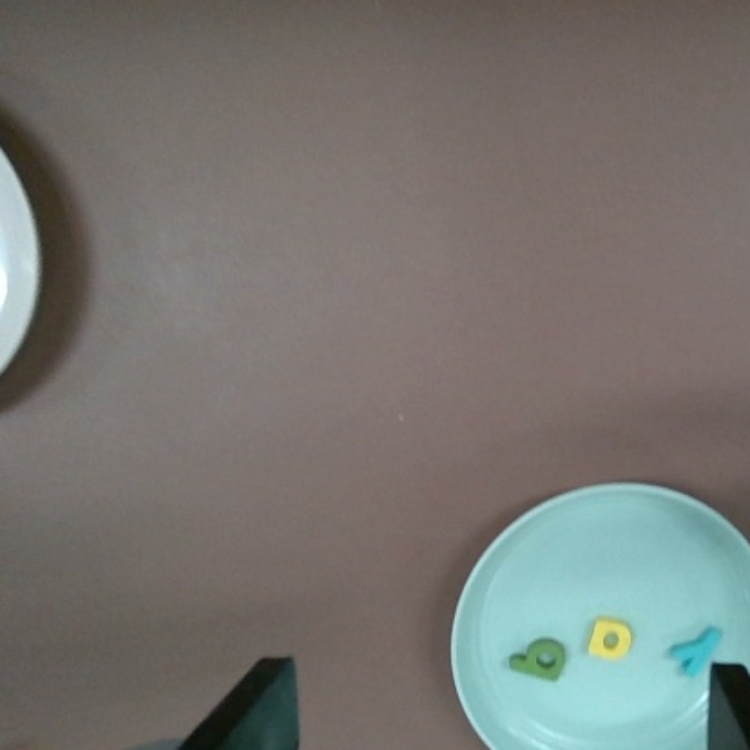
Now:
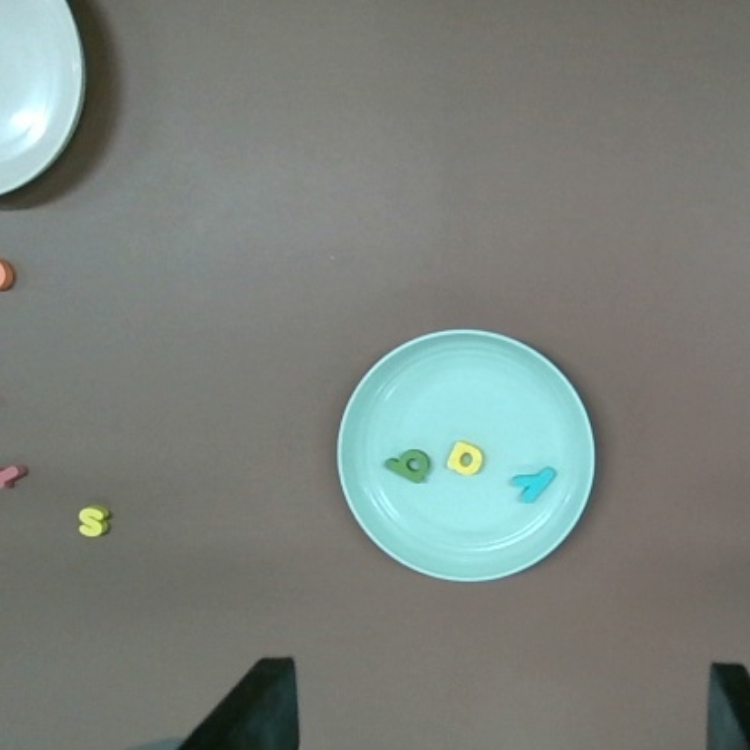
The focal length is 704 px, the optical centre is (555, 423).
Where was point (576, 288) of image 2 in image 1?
[717, 405]
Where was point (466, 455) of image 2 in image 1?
[610, 635]
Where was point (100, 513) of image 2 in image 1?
out of view
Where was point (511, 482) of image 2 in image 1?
[669, 655]
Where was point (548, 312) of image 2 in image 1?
[685, 440]
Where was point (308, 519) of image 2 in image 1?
[417, 746]
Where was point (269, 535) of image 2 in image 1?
out of view
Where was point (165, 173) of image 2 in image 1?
[164, 344]
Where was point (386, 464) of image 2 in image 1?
[510, 663]
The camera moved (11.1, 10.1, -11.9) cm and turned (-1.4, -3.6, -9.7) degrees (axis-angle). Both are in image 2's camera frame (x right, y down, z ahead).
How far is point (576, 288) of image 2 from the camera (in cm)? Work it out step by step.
Match in image 1: (717, 405)
Lens distortion: small
Without the rotation = (717, 405) rotated by (1.4, 3.6, 9.7) degrees = (766, 419)
Parallax in x = 766 - 576 = 190 px
Pixels from centre = 766 - 555 = 211 px
Depth = (focal length * move right - pixels from centre * move ahead) / parallax = (704 * 11.1 - 211 * (-11.9)) / 190 = (7814.4 - (-2510.9)) / 190 = 10325.3 / 190 = 54.3 cm
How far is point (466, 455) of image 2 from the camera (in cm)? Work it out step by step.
Match in image 1: (610, 635)
Lens distortion: small
Without the rotation = (610, 635) rotated by (1.4, 3.6, 9.7) degrees = (619, 627)
Parallax in y = 627 - 455 = 172 px
Pixels from centre = 627 - 423 = 204 px
Depth = (focal length * move down - pixels from centre * move ahead) / parallax = (704 * 10.1 - 204 * (-11.9)) / 172 = (7110.4 - (-2427.6)) / 172 = 9538 / 172 = 55.5 cm
